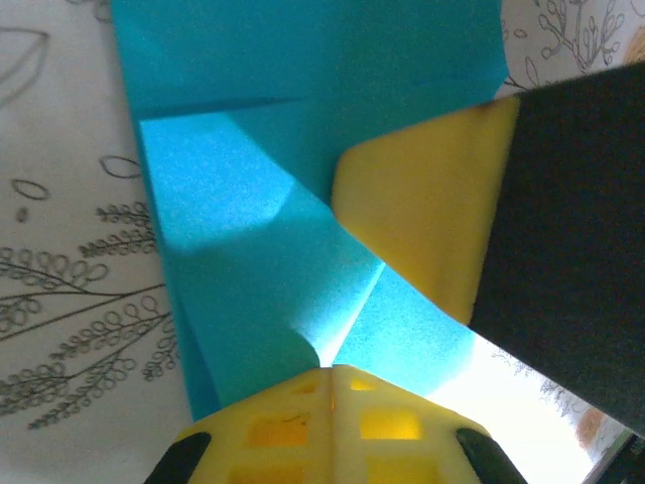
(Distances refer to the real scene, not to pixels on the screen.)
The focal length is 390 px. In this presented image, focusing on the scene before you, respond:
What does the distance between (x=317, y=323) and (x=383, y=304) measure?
0.021 meters

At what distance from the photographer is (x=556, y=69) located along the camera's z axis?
0.417ft

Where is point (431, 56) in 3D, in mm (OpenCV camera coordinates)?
(26, -45, 96)

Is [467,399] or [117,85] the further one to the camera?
[467,399]

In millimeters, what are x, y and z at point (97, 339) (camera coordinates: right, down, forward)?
(-40, 17, 68)

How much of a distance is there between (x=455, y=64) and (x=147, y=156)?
79mm

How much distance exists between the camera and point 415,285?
0.220 feet

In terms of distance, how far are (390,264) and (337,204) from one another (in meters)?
0.021

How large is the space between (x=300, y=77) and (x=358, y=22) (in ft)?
0.060

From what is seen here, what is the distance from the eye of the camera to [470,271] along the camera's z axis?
6.0cm

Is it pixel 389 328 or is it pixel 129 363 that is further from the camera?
pixel 389 328

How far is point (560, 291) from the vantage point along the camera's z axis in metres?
0.056

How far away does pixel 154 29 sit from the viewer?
0.061 meters

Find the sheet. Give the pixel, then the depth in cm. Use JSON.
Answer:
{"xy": [242, 262], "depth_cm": 8.0}

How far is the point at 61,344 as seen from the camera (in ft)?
0.215

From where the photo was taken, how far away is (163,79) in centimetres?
6.4

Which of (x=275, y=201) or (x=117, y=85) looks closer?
(x=117, y=85)

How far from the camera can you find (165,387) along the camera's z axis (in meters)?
0.078
